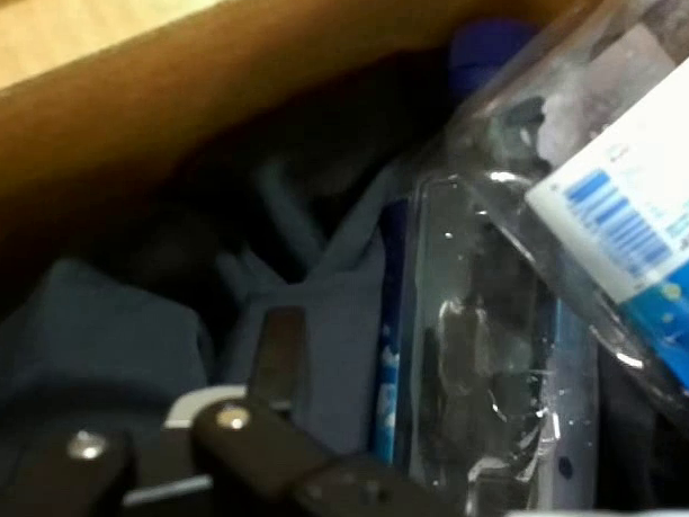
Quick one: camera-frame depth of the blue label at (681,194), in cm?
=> 15.3 centimeters
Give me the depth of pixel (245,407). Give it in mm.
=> 119 millimeters
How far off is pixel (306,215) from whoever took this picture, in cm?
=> 22.6 centimeters
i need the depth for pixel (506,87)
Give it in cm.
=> 17.8 centimeters
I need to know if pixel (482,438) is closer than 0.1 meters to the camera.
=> nope
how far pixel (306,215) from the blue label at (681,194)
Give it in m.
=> 0.104 meters
